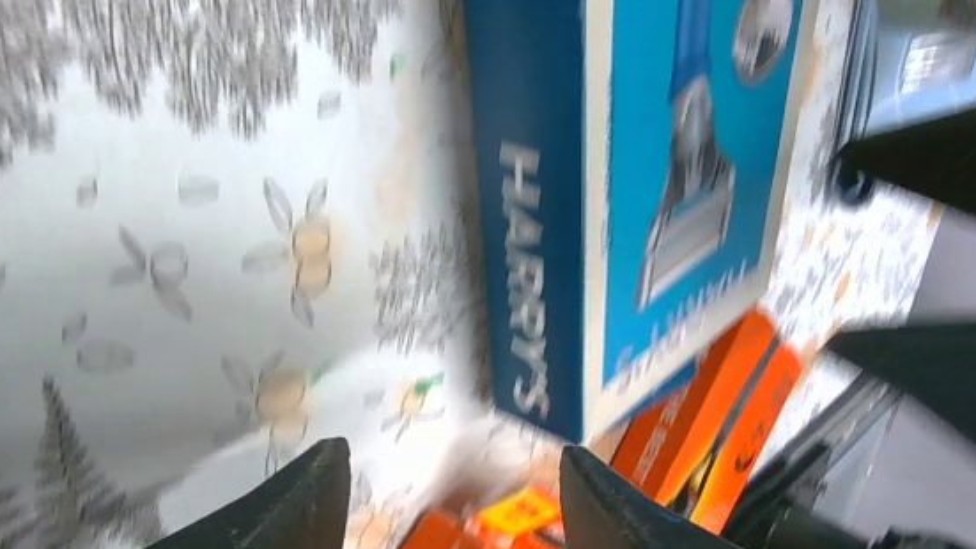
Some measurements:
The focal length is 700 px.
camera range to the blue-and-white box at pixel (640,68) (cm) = 15.0
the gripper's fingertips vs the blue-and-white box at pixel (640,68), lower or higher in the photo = lower
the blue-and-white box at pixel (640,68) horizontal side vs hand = right
